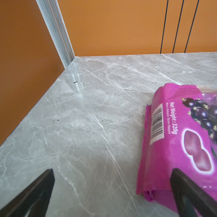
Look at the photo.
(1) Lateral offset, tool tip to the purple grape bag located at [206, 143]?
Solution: That's 95 mm to the right.
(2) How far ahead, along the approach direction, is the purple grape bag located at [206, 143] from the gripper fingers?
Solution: 30 mm from the fingertips.
